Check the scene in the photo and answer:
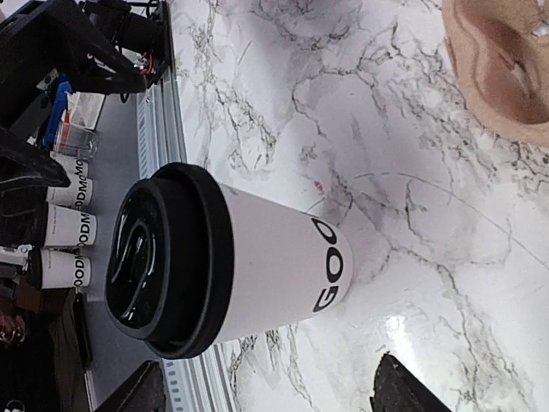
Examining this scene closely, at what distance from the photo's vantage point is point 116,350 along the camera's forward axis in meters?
0.472

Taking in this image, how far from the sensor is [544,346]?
117 mm

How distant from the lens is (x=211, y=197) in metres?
0.128

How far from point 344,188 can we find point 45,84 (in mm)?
212

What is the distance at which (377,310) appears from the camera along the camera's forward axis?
0.186m

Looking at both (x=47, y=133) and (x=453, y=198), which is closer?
(x=453, y=198)

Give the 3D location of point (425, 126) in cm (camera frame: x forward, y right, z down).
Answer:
(18.0, 8.6, -4.5)

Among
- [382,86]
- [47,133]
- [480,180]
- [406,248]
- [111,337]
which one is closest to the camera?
[480,180]

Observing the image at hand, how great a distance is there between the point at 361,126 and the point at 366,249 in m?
0.078

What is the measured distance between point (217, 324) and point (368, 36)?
20.6 centimetres

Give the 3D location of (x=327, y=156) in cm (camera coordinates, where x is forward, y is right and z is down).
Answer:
(23.0, 3.6, -3.3)

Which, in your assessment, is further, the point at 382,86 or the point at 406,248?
the point at 382,86

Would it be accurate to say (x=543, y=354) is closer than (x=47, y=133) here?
Yes

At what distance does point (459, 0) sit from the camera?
12.7cm

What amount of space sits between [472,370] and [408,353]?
3.8 centimetres

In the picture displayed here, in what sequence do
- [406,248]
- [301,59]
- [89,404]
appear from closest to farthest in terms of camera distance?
[406,248]
[301,59]
[89,404]

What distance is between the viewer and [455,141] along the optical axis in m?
0.166

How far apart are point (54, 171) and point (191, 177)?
0.067 meters

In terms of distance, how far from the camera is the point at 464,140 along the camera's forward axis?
163 mm

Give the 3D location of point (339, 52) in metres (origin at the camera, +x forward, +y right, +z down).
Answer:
(0.233, 0.048, -0.112)

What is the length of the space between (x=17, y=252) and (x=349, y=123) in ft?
3.425

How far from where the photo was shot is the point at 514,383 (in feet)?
0.404

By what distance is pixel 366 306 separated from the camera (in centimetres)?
19.2
